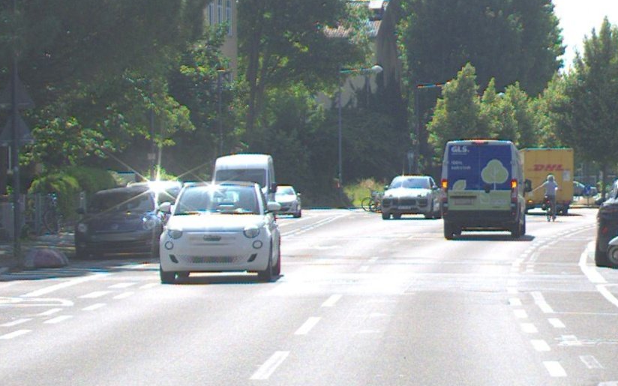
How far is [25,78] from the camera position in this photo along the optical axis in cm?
6040

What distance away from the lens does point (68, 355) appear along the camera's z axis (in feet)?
72.9

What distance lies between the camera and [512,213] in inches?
2638

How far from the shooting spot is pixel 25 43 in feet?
164

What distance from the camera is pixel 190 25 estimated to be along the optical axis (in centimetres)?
5816

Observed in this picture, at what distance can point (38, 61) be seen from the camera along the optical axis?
169 feet

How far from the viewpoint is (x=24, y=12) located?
5079 cm

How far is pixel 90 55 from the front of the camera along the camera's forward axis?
56.7m
